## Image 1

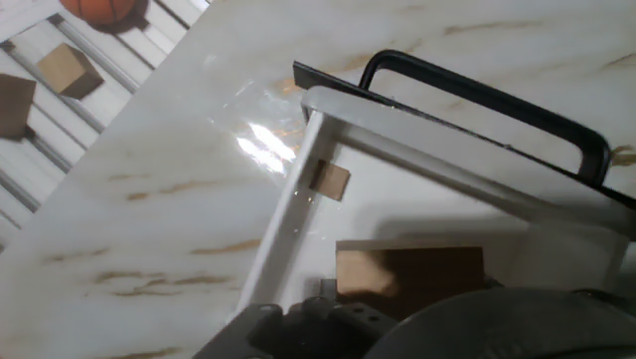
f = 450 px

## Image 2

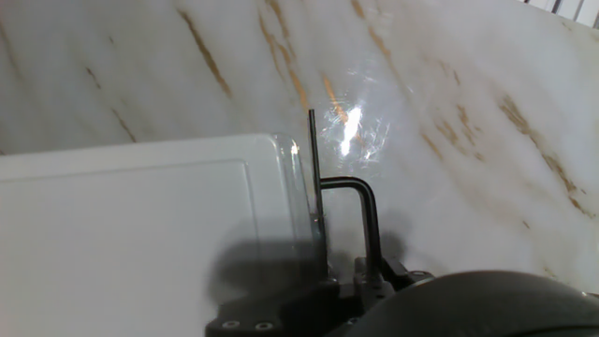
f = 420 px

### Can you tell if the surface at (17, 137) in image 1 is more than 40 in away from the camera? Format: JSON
{"estimate": false}

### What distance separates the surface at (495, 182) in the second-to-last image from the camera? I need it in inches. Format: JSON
{"estimate_in": 8.0}

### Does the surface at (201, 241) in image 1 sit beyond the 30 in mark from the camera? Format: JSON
{"estimate": false}

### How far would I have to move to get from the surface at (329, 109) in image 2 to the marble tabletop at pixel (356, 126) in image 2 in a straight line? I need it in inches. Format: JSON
{"estimate_in": 1.1}

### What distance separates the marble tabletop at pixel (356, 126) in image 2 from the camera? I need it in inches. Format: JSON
{"estimate_in": 14.8}

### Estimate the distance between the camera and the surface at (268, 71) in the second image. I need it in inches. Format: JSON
{"estimate_in": 14.9}

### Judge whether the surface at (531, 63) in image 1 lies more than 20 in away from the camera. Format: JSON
{"estimate": false}

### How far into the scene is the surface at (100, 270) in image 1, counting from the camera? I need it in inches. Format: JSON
{"estimate_in": 15.4}

